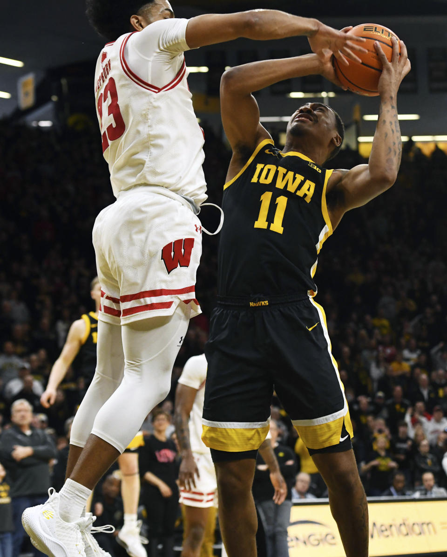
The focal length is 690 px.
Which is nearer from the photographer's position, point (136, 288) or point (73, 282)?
point (136, 288)

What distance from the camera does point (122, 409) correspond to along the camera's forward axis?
2471 millimetres

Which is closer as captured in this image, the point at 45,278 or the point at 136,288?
the point at 136,288

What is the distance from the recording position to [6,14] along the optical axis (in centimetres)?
1515

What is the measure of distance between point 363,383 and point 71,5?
994 cm

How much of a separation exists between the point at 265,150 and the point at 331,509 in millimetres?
1672

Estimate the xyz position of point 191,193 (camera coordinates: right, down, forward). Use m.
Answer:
(-0.13, -0.35, 2.85)

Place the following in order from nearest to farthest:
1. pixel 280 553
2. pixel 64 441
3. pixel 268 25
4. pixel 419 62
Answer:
pixel 268 25 → pixel 280 553 → pixel 64 441 → pixel 419 62

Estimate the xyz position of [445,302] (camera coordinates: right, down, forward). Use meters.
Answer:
(4.93, 0.53, 15.20)

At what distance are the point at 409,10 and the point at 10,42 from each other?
30.1 ft

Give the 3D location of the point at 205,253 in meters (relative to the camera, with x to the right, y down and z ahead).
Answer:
(-0.41, -0.56, 15.59)

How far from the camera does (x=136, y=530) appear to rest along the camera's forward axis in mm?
5789

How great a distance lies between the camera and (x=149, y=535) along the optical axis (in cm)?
725

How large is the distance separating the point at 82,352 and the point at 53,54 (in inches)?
503

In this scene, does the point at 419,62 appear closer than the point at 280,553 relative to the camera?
No

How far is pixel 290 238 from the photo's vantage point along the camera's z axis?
309cm

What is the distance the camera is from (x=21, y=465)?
696cm

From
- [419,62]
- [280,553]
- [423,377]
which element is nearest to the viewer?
[280,553]

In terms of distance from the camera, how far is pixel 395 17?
622 inches

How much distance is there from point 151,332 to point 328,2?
43.2 feet

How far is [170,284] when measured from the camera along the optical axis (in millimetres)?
2646

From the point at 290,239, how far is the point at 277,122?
14460mm

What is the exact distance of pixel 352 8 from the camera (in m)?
14.6
